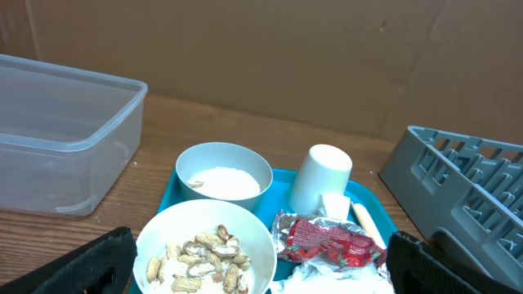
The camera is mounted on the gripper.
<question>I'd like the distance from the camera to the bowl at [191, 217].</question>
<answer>Depth: 266 millimetres.</answer>
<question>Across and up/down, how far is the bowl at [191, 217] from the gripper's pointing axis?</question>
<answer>It's 71 millimetres to the left and 108 millimetres down in the gripper's frame.</answer>
